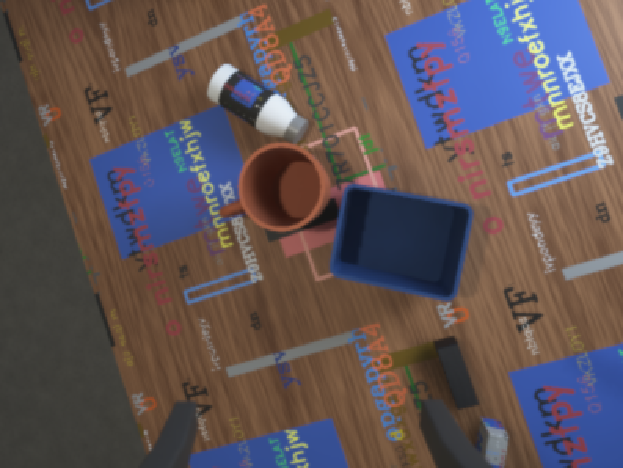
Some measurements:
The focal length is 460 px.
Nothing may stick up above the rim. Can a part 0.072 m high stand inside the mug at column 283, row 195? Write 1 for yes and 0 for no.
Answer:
1
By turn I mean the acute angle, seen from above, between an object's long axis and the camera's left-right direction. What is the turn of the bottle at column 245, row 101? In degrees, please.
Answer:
Around 33°.
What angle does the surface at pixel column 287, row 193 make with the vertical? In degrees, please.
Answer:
Around 90°.
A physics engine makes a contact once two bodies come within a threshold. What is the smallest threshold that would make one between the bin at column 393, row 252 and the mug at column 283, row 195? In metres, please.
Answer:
Around 0.014 m.
